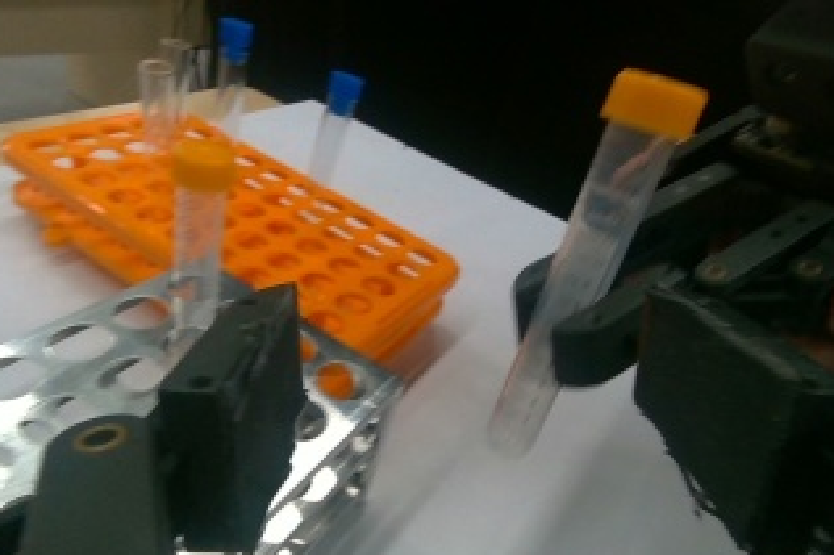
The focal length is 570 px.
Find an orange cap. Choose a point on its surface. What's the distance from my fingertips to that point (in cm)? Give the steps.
Where the fingertips would meet: pixel (463, 326), depth ≈ 11.2 cm
Orange cap: pixel (656, 103), depth ≈ 13.1 cm
Forward = object depth - fingertip depth = 13.1 - 11.2 = 1.9 cm
Right of the fingertips ≈ 4.6 cm
Down from the fingertips ≈ -5.1 cm
Total distance = √(forward² + right² + down²) = √(1.9² + 4.6² + (-5.1)²) = 7.1 cm
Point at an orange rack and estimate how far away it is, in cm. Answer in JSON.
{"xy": [372, 274], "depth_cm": 29.7}
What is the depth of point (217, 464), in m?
0.07
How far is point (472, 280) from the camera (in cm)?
40.9
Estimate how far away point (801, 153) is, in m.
0.18
